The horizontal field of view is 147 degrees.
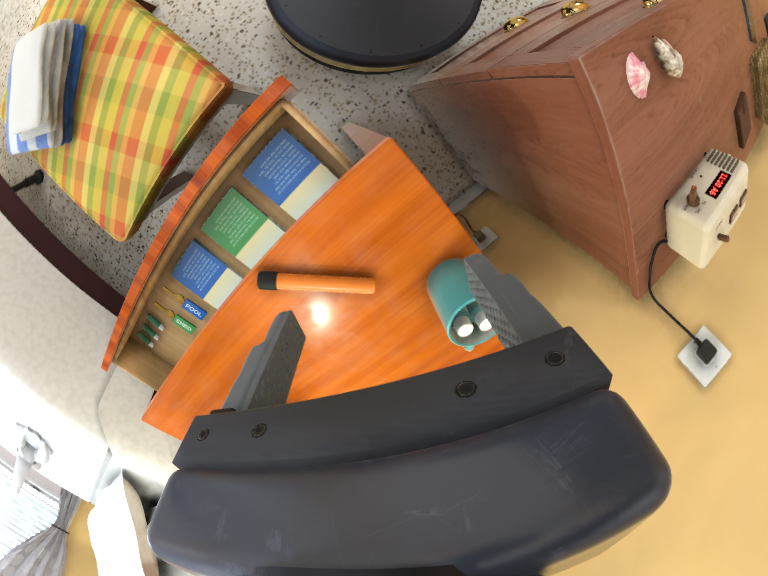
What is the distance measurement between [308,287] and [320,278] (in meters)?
0.019

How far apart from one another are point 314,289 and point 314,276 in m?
0.016

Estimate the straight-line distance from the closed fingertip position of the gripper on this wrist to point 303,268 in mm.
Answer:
239

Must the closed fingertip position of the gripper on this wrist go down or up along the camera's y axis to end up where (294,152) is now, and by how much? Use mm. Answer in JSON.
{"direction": "up", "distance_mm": 217}

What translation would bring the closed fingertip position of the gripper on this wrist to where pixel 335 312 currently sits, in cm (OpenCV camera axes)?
(-6.6, 2.8, 26.2)

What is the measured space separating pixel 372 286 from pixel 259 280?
14.3 cm

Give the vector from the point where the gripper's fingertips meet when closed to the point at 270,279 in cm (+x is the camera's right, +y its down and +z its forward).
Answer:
(-13.7, -1.7, 19.3)

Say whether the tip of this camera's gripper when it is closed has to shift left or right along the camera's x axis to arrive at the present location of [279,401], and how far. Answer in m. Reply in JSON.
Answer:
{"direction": "left", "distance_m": 0.042}

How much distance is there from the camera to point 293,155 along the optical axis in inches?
16.61

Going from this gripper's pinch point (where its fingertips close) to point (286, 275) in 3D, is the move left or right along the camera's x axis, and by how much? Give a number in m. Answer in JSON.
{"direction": "left", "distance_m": 0.119}

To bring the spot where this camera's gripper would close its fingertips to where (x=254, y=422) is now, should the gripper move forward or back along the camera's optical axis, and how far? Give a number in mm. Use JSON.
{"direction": "back", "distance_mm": 89}

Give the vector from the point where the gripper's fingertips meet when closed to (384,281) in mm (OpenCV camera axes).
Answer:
(3, -15, 248)

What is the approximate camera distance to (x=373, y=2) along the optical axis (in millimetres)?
493

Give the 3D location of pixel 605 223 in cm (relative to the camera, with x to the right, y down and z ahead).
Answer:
(37.8, -11.0, 40.6)

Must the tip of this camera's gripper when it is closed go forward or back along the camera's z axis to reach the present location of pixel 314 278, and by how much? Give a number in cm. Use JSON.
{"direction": "forward", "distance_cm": 21.0}

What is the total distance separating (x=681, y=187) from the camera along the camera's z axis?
0.921 feet

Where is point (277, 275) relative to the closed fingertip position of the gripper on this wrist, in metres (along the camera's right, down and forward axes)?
(-0.130, -0.022, 0.199)

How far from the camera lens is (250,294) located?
37.6cm

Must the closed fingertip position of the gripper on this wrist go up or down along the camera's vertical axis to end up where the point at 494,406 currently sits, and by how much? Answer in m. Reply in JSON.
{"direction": "down", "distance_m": 0.016}

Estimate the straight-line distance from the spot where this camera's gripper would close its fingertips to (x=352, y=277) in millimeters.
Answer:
231
